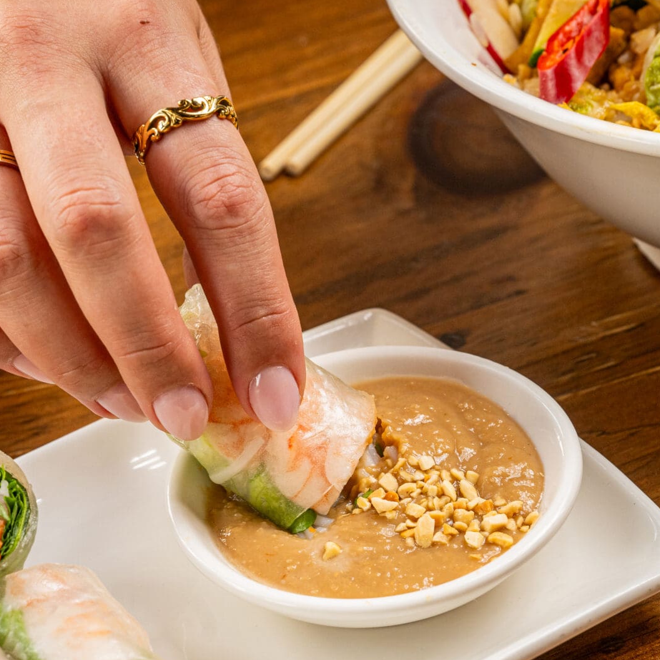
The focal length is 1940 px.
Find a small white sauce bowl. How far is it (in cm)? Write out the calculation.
Position in the image: (427, 599)
Opposite edges: (200, 570), (574, 426)
Apparent size = sqrt((574 - 200)**2 + (570 - 426)**2) = 401 px
Physical size ~ 9.6 cm
Depth = focal length * physical size / apparent size = 1940 * 9.6 / 401 = 46.4 cm
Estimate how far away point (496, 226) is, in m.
0.565
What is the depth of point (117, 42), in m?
0.448
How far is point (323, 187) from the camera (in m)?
0.593
